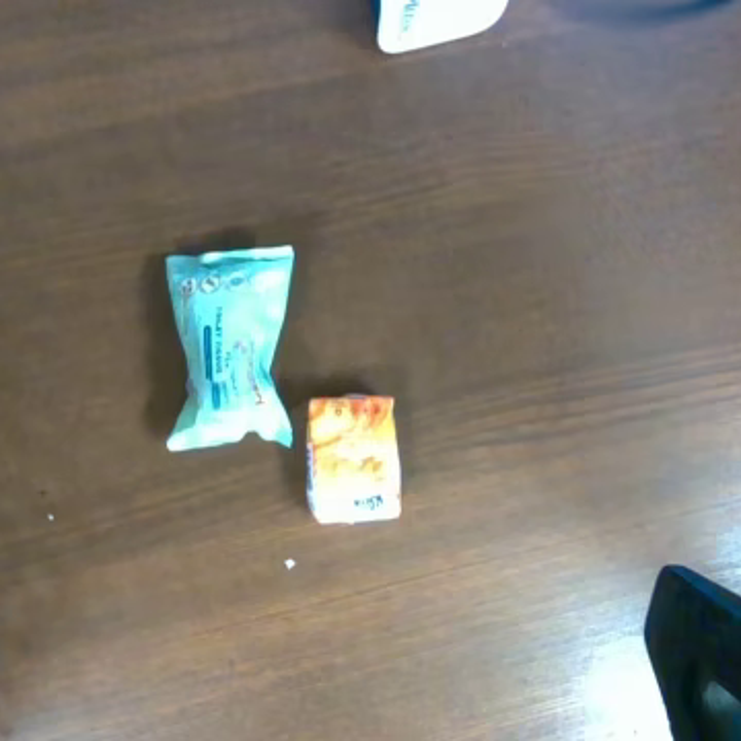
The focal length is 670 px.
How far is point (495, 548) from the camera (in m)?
0.432
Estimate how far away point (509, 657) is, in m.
0.427
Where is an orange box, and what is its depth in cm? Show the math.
Position in the image: (350, 422)
Edge pixels: (351, 398), (356, 521)
Apparent span = √((356 − 351)² + (521 − 398)²) = 123 px
True span ≈ 7.4 cm
Distance from the camera = focal length × true span ÷ apparent span = 670 × 7.4 ÷ 123 = 40.3 cm
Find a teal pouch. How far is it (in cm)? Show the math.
Position in the image: (227, 285)
Edge pixels: (230, 252), (230, 441)
Apparent span = 441 − 252 = 189 px
True span ≈ 11.5 cm
Distance from the camera = focal length × true span ÷ apparent span = 670 × 11.5 ÷ 189 = 40.8 cm
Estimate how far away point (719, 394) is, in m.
0.450
